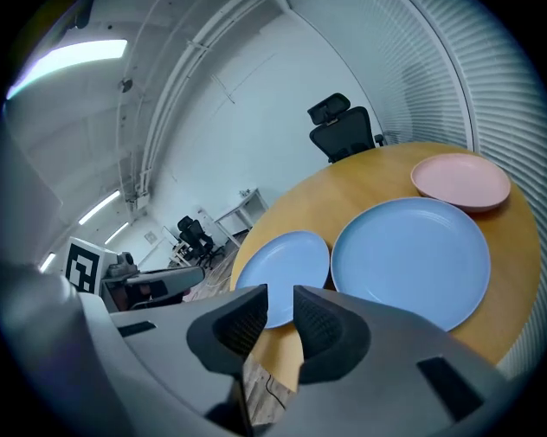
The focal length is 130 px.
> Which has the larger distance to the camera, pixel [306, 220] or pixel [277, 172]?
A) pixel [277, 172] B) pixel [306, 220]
A
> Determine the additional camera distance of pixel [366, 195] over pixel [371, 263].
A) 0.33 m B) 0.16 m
B
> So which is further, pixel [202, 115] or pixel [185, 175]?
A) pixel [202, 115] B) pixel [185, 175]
B
